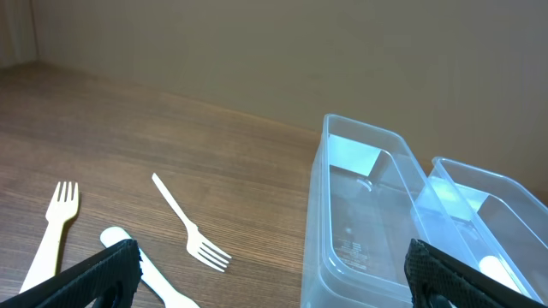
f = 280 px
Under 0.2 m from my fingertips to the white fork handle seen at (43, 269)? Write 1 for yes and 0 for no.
0
